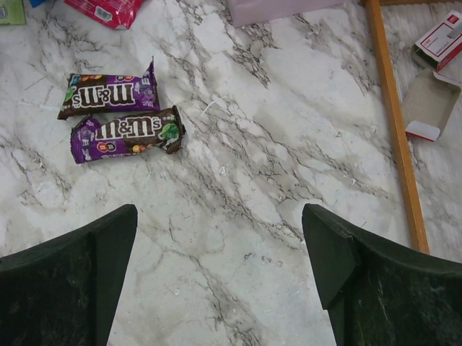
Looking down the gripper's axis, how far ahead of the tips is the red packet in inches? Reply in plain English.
I'd say 11.9 in.
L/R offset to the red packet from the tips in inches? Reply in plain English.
5.4 in left, more or less.
